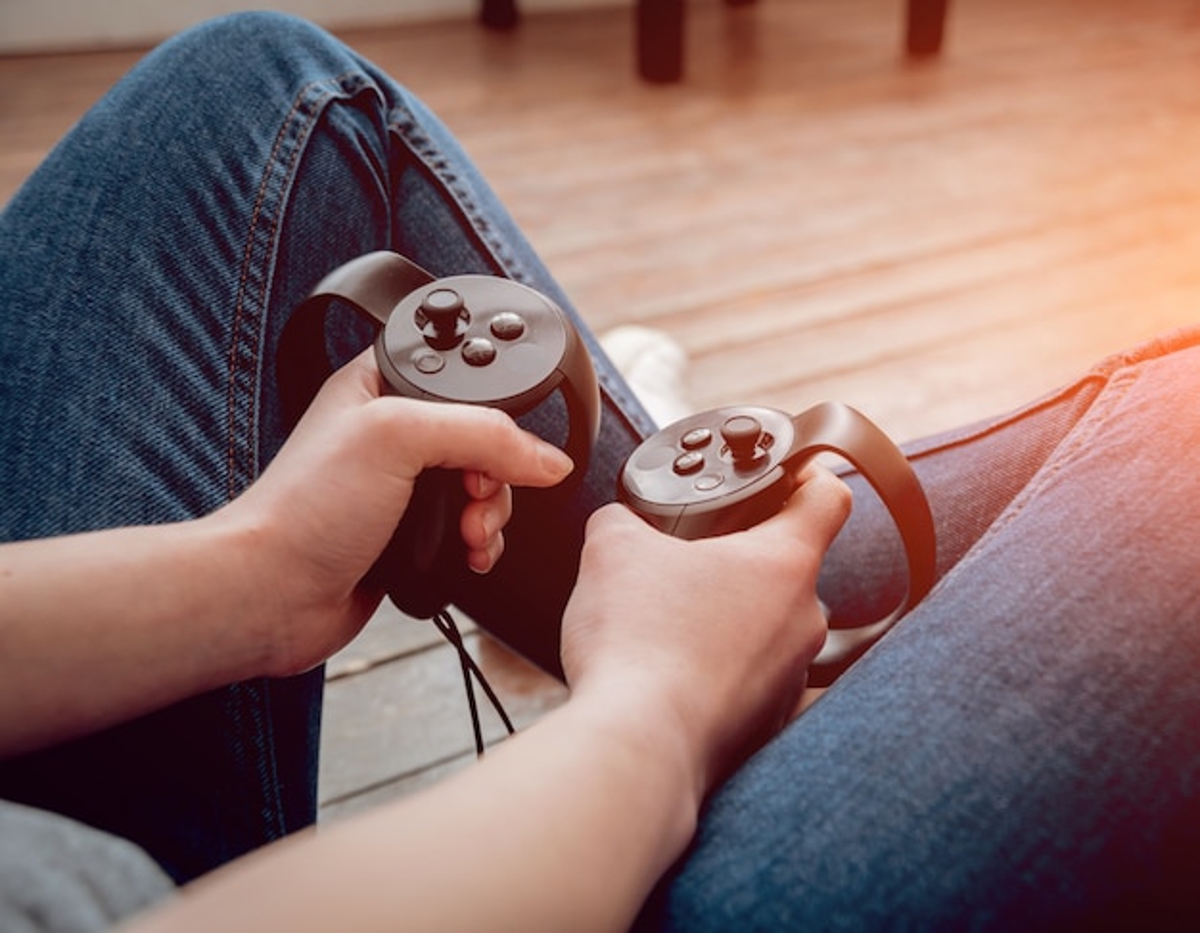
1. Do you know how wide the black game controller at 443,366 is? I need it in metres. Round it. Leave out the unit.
0.10
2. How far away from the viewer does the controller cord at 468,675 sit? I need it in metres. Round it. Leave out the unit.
0.54
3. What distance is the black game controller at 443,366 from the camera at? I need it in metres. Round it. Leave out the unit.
0.50
